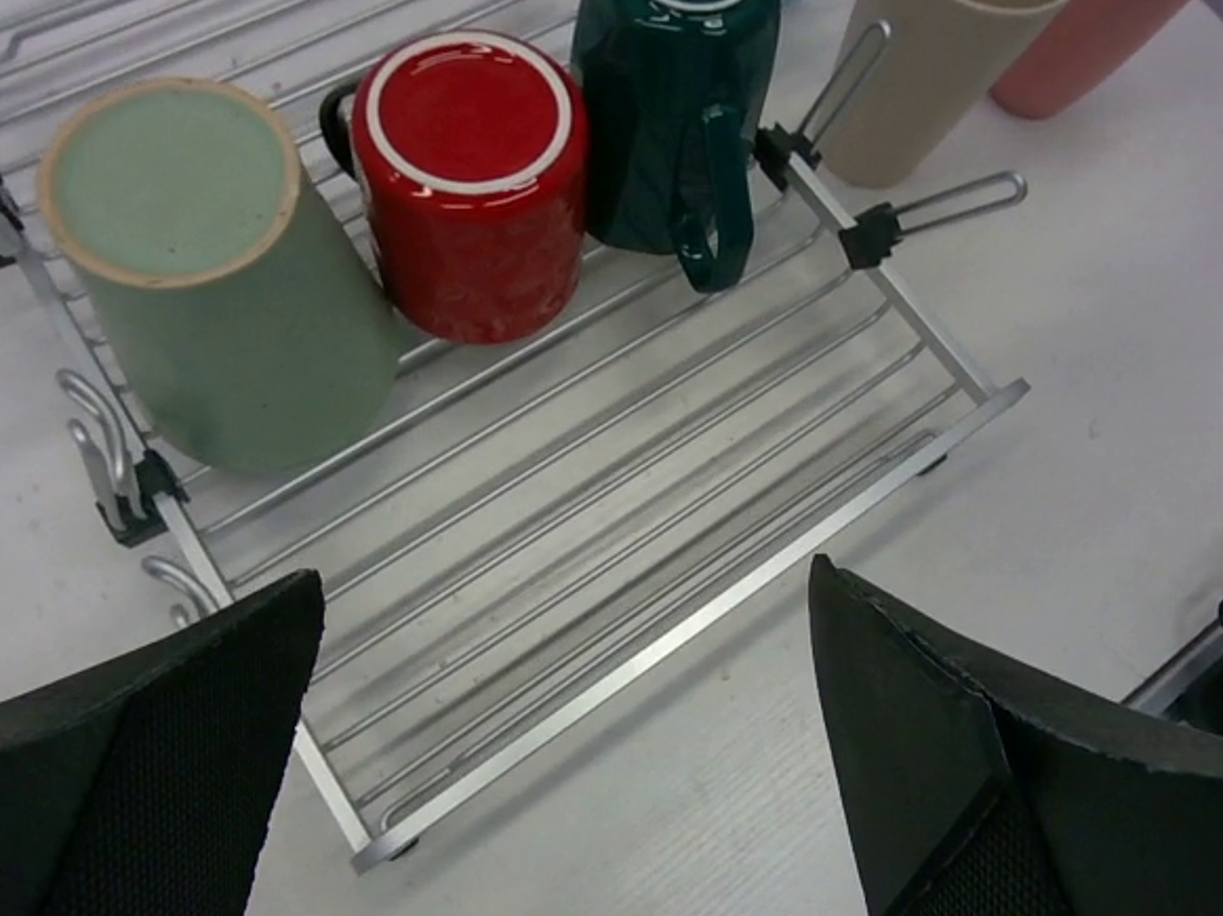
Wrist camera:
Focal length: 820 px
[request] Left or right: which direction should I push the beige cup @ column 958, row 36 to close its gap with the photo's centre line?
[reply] left
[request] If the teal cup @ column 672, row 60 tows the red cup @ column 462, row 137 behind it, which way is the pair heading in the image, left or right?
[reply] right
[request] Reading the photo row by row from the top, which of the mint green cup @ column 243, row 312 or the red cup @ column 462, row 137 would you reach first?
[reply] the red cup
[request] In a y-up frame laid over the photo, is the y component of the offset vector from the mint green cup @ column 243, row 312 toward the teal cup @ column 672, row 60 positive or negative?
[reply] positive
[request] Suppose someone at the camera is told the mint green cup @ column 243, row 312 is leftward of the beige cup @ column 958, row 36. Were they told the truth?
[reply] yes
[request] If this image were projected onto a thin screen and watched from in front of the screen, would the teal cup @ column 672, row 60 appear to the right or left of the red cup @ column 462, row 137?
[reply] right
